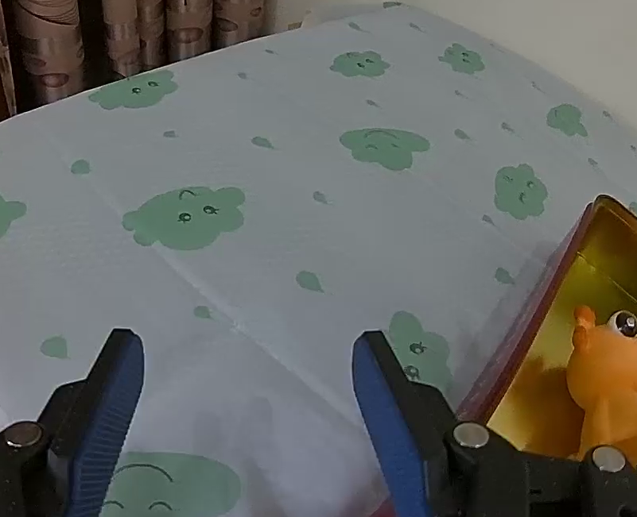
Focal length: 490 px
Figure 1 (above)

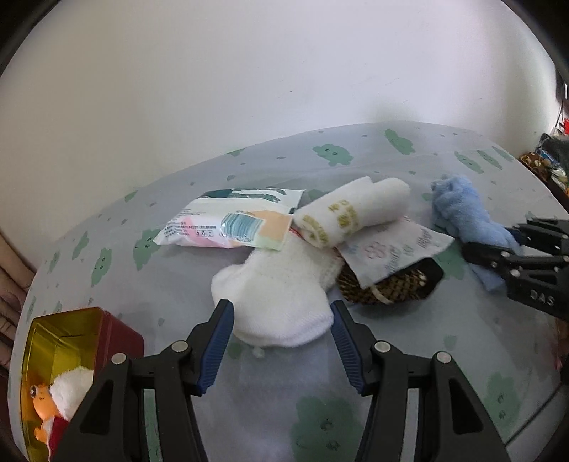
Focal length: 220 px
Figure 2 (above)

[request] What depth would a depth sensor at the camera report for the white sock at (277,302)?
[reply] I'd say 12.3cm.
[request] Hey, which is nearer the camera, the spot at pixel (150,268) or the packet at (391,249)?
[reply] The packet at (391,249).
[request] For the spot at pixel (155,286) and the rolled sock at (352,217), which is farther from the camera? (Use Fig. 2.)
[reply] The spot at pixel (155,286) is the farther one.
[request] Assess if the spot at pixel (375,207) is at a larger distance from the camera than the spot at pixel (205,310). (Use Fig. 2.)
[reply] nope
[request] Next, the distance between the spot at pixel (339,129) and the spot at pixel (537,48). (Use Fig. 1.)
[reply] Somewhere around 32.5cm.
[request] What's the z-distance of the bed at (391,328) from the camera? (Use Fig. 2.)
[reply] Close to 12.5cm.
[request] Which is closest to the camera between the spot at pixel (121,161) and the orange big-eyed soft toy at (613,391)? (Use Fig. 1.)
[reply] Should be the orange big-eyed soft toy at (613,391).
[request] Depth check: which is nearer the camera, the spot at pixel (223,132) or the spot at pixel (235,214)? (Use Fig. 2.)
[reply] That would be the spot at pixel (235,214).
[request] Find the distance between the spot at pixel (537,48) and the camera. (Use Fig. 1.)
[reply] 48.9cm or so.
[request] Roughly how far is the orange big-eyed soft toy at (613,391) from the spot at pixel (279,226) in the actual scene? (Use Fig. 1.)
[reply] Roughly 18.8cm.
